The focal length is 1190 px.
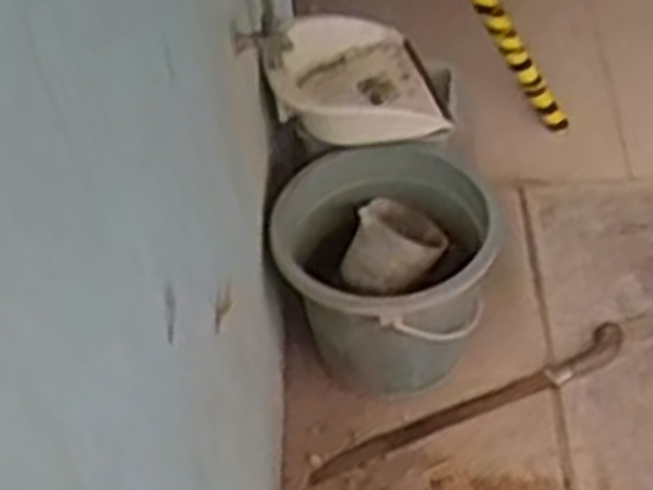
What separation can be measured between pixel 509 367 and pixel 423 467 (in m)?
0.216

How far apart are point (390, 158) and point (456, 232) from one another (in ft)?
0.467

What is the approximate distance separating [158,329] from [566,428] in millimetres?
947

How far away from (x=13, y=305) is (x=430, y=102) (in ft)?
4.093

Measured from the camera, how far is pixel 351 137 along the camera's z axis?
1.715 metres

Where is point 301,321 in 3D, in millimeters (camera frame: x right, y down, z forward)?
(-37, 114, 1776)

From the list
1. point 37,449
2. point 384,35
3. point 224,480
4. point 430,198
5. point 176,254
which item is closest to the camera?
point 37,449

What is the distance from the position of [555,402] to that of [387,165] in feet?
1.447

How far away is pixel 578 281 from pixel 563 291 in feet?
0.092

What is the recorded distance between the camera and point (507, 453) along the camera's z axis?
5.673 ft

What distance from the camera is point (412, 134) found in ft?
5.530

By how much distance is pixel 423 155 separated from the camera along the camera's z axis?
1.695m

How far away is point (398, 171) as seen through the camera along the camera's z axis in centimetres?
171.5

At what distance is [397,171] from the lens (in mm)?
1718

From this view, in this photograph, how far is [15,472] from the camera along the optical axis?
1.953 feet

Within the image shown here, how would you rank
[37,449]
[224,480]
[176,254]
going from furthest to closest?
[224,480], [176,254], [37,449]

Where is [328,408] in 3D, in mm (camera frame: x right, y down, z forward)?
(3, 245, 1776)

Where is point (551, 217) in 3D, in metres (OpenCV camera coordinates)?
(0.374, -0.045, 1.972)

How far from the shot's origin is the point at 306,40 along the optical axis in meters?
1.880

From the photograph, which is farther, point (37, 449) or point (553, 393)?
point (553, 393)

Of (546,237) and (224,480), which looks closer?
(224,480)

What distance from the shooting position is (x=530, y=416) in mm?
1773

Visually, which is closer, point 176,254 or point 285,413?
point 176,254
